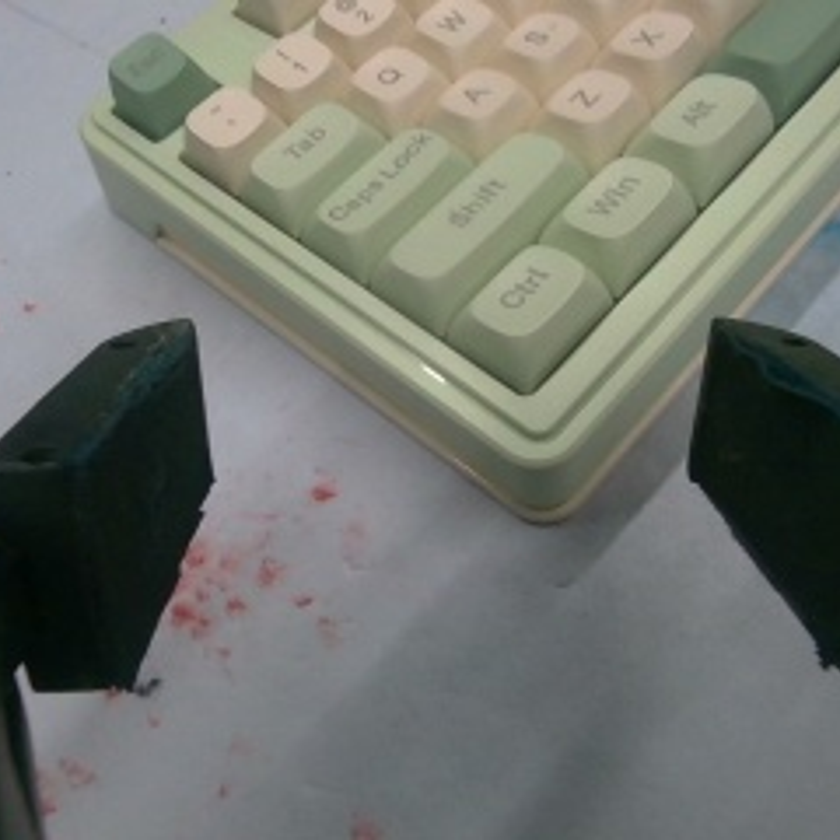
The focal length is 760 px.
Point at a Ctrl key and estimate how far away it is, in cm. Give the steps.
Pixel: (540, 306)
Endpoints: (483, 365), (582, 266)
Size in the image = √((582 - 483)² + (365 - 266)²) = 140 px
True size ≈ 2.2 cm
Distance from the camera = focal length · true size / size in the image = 760 · 2.2 / 140 = 11.9 cm
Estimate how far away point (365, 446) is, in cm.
14.7
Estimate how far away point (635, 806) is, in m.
0.108
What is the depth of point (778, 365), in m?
0.089
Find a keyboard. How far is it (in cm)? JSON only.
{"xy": [488, 187], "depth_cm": 13.2}
